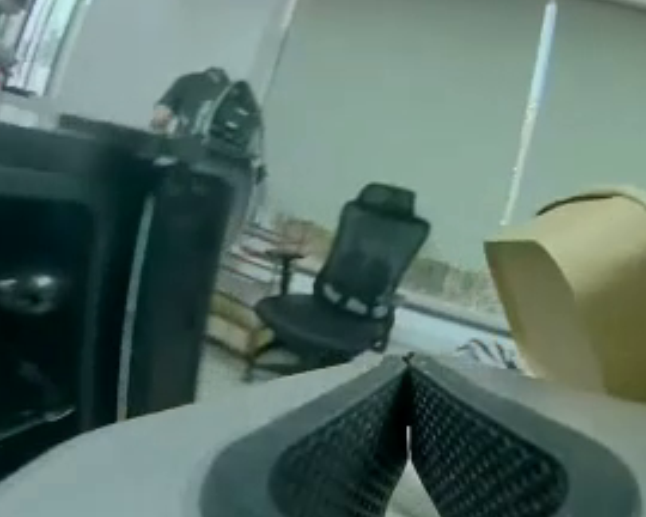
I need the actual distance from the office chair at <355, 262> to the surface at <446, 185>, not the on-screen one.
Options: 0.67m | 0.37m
0.67m
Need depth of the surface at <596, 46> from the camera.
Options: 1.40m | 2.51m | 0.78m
1.40m
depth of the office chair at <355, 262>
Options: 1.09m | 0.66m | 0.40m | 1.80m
1.80m
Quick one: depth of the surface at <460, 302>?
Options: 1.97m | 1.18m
1.97m
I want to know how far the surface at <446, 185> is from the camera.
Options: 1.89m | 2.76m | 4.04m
1.89m
